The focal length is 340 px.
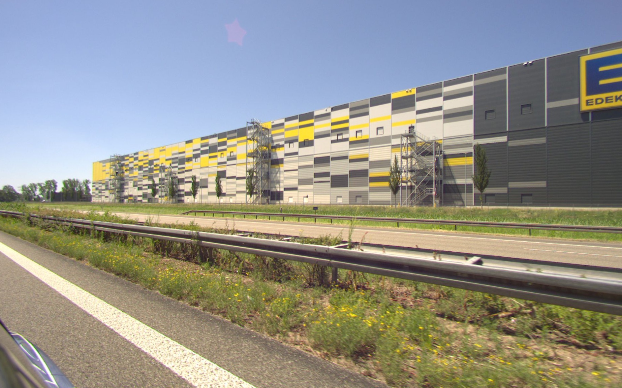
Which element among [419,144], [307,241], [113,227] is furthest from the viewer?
[419,144]

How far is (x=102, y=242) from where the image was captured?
11.6 m

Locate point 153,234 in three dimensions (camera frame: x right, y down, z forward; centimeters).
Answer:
(-415, 104, 884)

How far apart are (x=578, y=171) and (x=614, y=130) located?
8.12 metres

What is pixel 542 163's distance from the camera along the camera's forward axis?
2508 inches

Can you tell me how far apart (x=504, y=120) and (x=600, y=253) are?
6570 centimetres

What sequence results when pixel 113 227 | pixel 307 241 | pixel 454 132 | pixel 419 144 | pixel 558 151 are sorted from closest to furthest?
pixel 113 227 → pixel 307 241 → pixel 558 151 → pixel 454 132 → pixel 419 144

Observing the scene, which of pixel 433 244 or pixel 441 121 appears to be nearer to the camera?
pixel 433 244

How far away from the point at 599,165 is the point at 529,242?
58.7m

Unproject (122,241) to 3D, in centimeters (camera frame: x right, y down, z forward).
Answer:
(-617, 153, 1099)

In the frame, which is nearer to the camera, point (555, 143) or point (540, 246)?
point (540, 246)

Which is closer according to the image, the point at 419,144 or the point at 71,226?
the point at 71,226

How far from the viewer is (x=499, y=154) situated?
2696 inches

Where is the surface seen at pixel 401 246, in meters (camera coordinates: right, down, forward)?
(3.31, 1.84, 12.25)

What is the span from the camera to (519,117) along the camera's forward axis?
6655cm

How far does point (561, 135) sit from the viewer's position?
62.0 m

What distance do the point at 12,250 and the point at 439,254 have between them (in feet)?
41.4

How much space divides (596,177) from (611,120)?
963cm

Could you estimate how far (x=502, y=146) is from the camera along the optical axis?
68.1 metres

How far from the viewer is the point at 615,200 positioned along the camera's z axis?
5699 cm

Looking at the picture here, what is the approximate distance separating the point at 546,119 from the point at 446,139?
726 inches

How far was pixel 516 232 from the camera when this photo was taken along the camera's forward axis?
2220 centimetres

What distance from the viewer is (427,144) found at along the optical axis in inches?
2987
